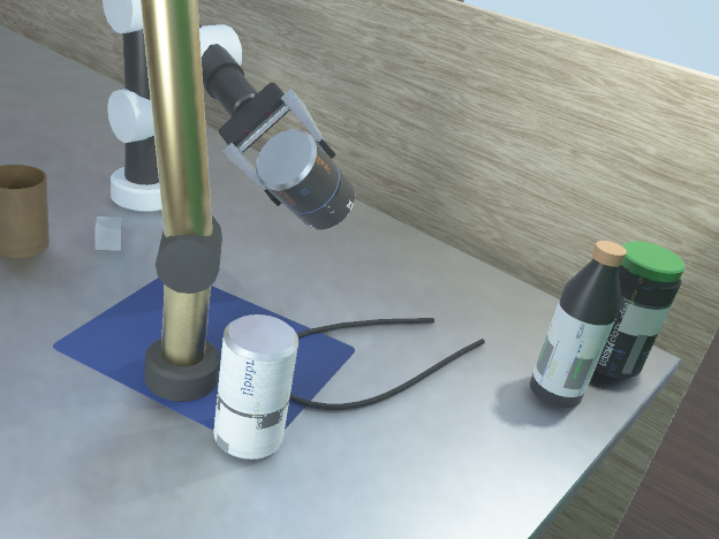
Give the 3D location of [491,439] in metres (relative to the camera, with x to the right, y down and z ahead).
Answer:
(0.134, 0.173, 0.788)

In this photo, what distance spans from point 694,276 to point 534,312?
0.228 m

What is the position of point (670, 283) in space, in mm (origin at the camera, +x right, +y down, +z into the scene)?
(338, 16, 859)

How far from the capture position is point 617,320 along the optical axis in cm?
88.6

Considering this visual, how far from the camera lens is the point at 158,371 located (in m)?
0.733

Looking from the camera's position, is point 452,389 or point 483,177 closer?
point 452,389

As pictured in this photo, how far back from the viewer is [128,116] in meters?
1.006

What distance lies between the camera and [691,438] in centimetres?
209.3

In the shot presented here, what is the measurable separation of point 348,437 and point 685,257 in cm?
57.1

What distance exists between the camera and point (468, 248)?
126.5cm

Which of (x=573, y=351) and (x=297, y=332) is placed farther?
(x=297, y=332)

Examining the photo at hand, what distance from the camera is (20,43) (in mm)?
1639

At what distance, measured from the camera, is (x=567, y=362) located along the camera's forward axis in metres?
0.827

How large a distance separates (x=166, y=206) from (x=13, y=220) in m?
0.338

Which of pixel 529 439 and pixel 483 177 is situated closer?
pixel 529 439

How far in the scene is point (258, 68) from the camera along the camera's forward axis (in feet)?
4.688

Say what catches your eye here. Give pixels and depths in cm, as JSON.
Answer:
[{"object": "can", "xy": [305, 179], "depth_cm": 79.9}, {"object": "jar", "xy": [641, 306], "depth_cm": 86.7}, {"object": "block", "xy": [108, 233], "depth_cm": 95.8}]

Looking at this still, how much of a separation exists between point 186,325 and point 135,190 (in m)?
0.403
